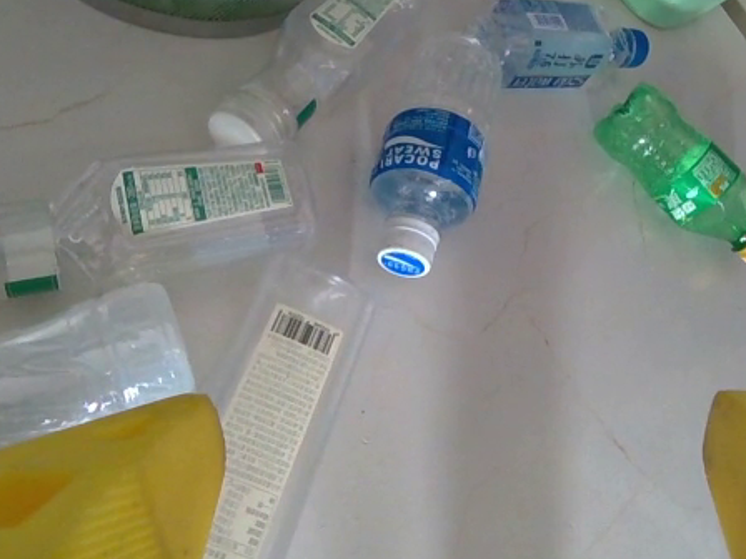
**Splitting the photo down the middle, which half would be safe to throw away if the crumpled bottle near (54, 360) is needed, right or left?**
Right

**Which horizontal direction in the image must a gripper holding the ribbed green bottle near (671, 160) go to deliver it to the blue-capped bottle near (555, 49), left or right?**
Left

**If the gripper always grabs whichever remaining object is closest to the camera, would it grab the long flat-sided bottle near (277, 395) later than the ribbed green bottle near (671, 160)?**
No

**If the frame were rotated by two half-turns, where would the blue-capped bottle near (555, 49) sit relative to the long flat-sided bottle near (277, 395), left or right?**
Right

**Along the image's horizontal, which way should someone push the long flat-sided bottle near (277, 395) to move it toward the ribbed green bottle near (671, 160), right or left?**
Right

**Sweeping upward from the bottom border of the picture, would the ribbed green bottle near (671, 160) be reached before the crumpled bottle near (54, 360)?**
No

